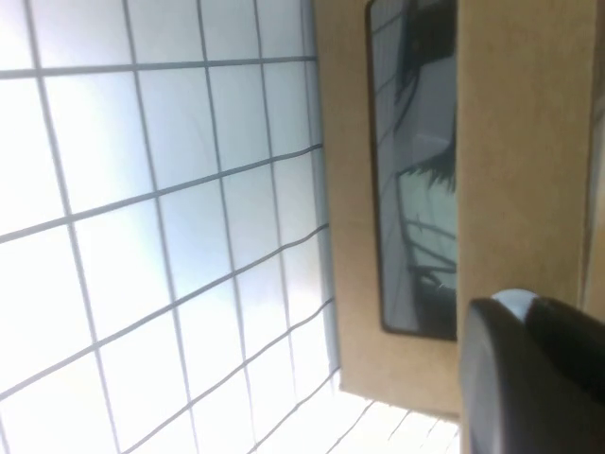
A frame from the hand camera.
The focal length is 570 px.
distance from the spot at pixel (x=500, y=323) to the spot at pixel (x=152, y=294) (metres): 0.165
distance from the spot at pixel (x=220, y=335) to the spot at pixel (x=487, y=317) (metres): 0.186
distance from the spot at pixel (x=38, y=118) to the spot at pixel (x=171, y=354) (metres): 0.111
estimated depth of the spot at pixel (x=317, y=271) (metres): 0.342
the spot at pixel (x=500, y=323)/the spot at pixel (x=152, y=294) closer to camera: spot at pixel (x=500, y=323)
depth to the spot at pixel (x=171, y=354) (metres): 0.246
